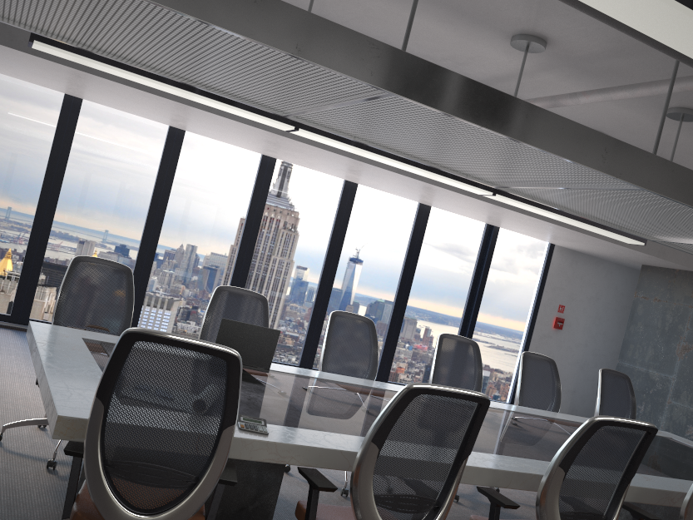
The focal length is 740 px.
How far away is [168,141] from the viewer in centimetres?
835

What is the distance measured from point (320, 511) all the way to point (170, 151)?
6.03 metres

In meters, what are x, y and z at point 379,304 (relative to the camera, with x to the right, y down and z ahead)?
(0.44, 0.60, 9.80)

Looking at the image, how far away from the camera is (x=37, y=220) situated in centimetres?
782

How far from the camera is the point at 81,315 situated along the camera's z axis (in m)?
4.64

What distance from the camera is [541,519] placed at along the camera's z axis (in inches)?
127

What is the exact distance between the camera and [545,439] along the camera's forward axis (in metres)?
4.65

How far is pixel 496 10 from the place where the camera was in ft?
15.9

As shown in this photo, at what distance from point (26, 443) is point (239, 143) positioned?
4533 millimetres

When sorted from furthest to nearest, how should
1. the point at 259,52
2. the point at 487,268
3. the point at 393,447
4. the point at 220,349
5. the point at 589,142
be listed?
the point at 487,268 → the point at 589,142 → the point at 259,52 → the point at 393,447 → the point at 220,349

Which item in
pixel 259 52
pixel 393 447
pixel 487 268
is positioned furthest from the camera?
pixel 487 268

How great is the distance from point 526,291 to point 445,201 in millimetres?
2668

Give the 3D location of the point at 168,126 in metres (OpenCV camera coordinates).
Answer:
(-2.02, -1.51, 8.35)

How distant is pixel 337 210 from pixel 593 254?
13.0 ft

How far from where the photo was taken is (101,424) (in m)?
2.41

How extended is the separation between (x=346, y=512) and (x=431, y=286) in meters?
7.03

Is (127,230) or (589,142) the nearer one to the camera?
(589,142)

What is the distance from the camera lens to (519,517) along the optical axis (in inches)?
217

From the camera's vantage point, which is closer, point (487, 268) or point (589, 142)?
point (589, 142)

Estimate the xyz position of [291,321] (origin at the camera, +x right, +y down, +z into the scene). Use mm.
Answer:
(-692, 775, 9262)

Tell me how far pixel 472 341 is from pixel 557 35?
256 centimetres

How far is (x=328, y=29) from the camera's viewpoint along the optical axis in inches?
122

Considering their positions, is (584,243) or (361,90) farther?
(584,243)
